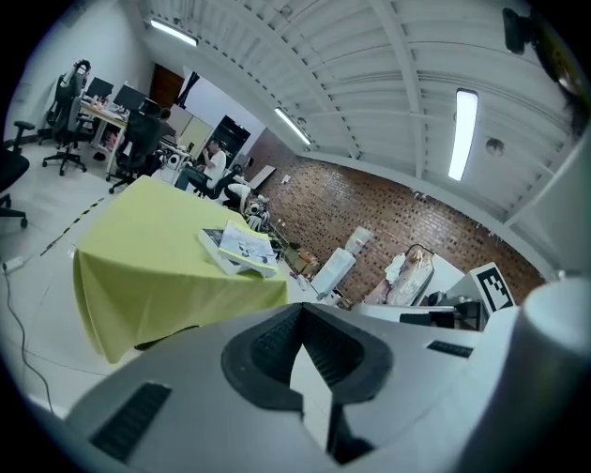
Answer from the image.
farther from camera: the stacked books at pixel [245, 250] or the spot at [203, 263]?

The stacked books at pixel [245, 250]

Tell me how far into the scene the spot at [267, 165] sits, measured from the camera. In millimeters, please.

5276 mm

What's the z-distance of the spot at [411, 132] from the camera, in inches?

60.0 in

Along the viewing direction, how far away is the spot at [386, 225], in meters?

2.213 m

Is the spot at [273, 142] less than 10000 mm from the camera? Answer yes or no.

Yes

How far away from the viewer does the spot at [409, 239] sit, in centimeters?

191.5 cm

